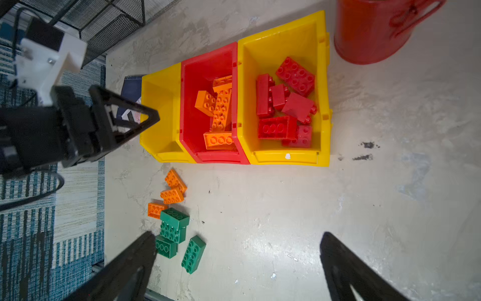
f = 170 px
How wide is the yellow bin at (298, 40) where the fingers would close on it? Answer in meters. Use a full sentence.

Width-wise, the yellow bin at (298, 40) comes in at 0.118 m.

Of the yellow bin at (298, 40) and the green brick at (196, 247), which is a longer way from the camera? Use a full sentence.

Ranking the yellow bin at (298, 40) and the green brick at (196, 247) by depth, the farther comes out as the green brick.

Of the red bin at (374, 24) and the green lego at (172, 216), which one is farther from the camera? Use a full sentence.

Of the pair the green lego at (172, 216) and the red bin at (374, 24), the one farther out is the green lego.

